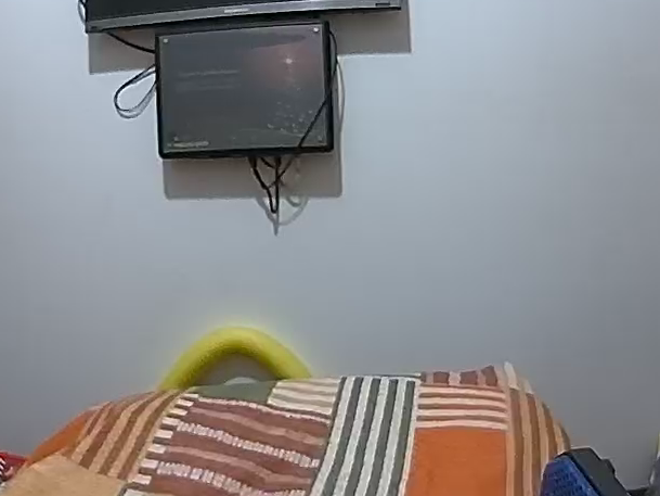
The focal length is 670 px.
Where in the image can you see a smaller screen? 245,88
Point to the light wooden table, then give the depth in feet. I don't see a light wooden table.
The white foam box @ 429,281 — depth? This image doesn't seem to have a white foam box in it.
